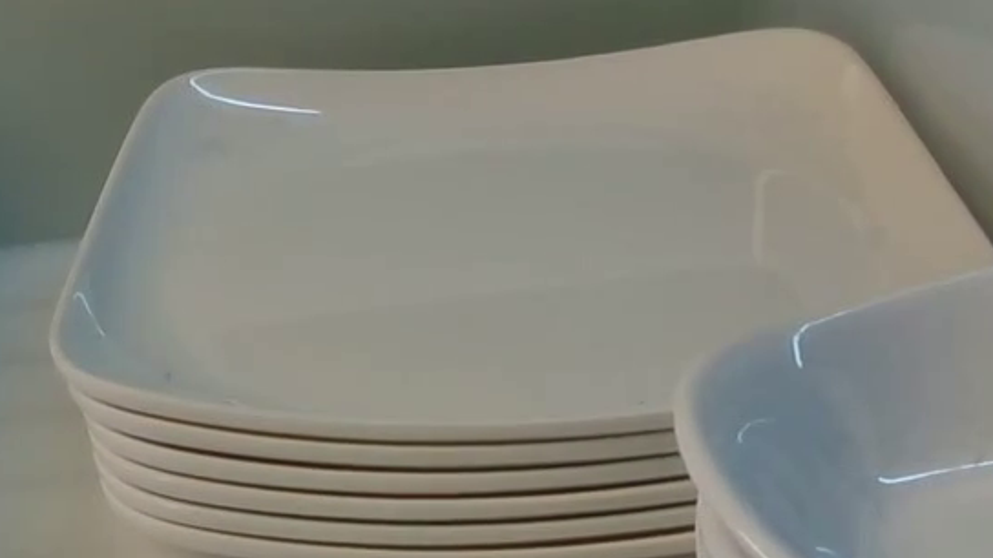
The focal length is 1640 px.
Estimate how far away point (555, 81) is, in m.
0.55
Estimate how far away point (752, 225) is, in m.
0.47
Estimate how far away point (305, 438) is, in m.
0.37
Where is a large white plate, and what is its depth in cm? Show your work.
Location: (418, 254)
Edge pixels: (72, 277), (966, 211)
Apparent size = sqrt((966 - 72)**2 + (277 - 211)**2) = 896 px
Real size ~ 23.6 cm
Depth = focal length * real size / apparent size = 1640 * 23.6 / 896 = 43.2 cm
